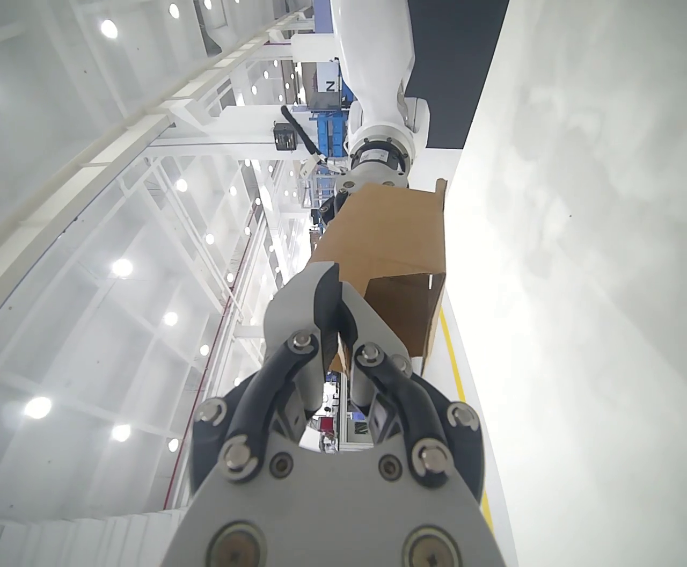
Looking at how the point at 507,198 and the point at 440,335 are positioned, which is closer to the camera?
the point at 507,198

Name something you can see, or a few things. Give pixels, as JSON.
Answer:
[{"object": "carton", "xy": [386, 236]}]

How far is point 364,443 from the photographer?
271.3 centimetres

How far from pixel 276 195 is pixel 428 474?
7361mm

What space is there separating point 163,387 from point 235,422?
6.573 meters

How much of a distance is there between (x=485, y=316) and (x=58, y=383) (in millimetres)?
5594

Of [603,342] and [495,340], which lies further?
[495,340]

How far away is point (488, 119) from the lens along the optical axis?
0.452 m

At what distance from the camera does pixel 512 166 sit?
15.40 inches

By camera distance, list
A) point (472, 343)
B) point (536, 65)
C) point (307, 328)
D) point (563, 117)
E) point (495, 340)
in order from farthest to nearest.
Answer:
point (472, 343) → point (495, 340) → point (536, 65) → point (563, 117) → point (307, 328)

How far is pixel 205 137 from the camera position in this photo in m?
4.842

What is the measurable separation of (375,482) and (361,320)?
0.195ft

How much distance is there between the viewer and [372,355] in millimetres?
86

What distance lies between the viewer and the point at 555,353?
31.0 cm

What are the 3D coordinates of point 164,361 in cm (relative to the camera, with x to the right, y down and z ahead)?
(-355.0, 155.3, 520.1)

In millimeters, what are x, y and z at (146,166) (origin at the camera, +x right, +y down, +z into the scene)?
(-3582, -2284, 4681)

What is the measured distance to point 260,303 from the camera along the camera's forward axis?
761.5 cm

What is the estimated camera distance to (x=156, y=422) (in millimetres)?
5062
